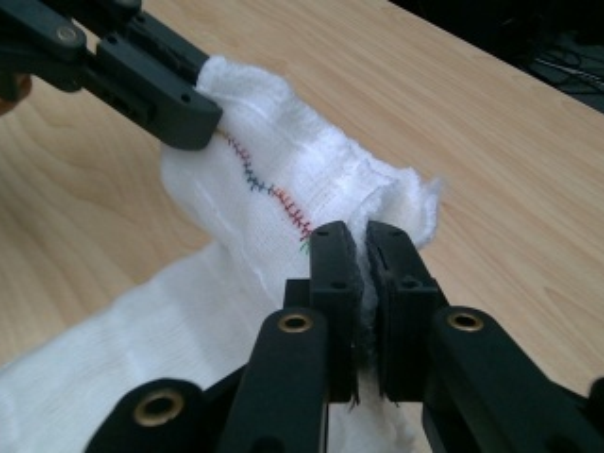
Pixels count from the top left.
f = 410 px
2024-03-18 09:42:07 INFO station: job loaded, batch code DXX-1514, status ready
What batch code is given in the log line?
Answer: DXX-1514
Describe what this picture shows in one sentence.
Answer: Two black grippers are holding a white cloth with a line of colourful stitching above a light wooden surface.
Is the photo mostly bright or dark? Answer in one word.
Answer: Bright
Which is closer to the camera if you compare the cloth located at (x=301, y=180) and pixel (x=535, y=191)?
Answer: cloth located at (x=301, y=180)
